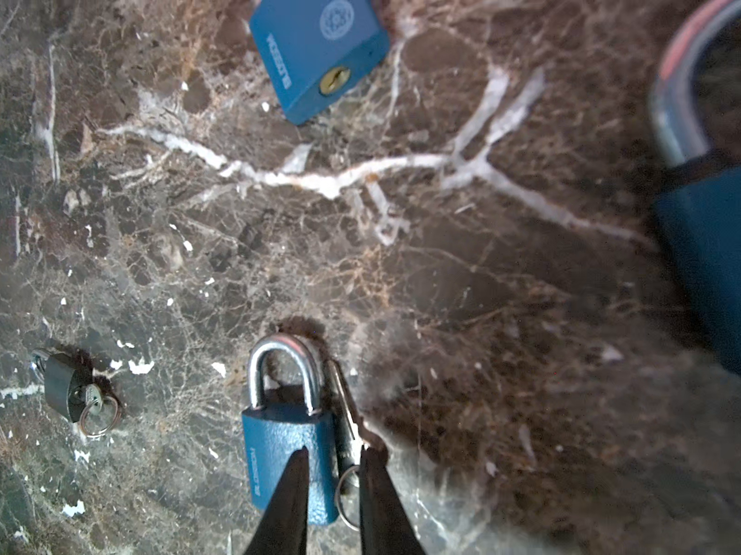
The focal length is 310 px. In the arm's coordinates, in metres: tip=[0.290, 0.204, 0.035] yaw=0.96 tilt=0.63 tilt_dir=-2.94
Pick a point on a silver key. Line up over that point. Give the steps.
Silver key: pixel (344, 422)
Where the gripper would land: (355, 432)
Gap right in the picture: about -0.005 m
Gap up in the picture: about 0.003 m
Picture right, in the arm's axes = (cos(yaw), sin(yaw)) = (cos(0.96), sin(0.96)) = (0.574, 0.819)
Picture up, in the arm's axes = (-sin(yaw), cos(yaw)) = (-0.819, 0.574)
Move = gap right * picture right + gap up * picture up = -0.005 * (0.574, 0.819) + 0.003 * (-0.819, 0.574) = (-0.005, -0.002) m
Target = tip + move = (0.290, 0.204) + (-0.005, -0.002) = (0.285, 0.202) m
Length of the move = sqrt((-0.005)^2 + (-0.002)^2) = 0.005 m
Lined up already (within 0.02 m)? 0.005 < 0.02, so yes
